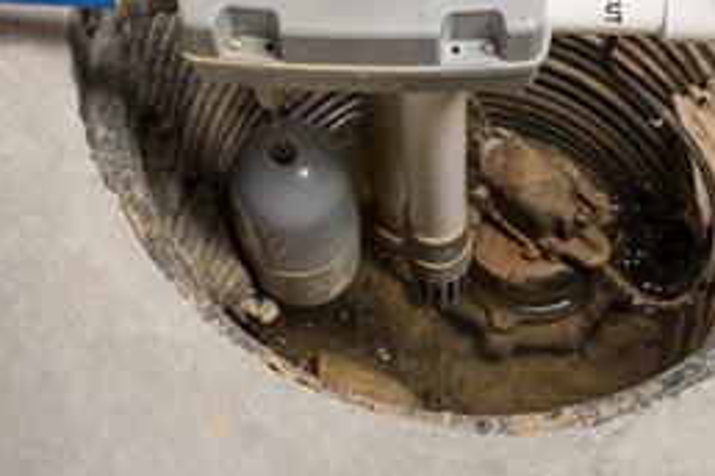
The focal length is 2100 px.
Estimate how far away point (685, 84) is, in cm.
143.6
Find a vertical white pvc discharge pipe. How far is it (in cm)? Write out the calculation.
Location: (436, 192)
Opposite edges: (433, 92), (442, 305)
Size in pixels = √((442 - 433)² + (305 - 92)²) = 213 px
True size ≈ 13.6 cm
Depth = focal length × true size / size in pixels = 2100 × 13.6 / 213 = 134.1 cm
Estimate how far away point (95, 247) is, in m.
1.095
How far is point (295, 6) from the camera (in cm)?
103.7
